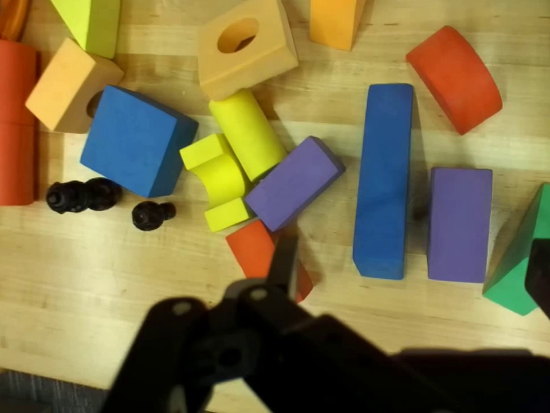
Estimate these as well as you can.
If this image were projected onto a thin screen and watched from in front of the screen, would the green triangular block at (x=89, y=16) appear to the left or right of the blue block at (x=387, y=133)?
Left

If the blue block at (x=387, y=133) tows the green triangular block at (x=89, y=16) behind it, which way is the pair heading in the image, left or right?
Right

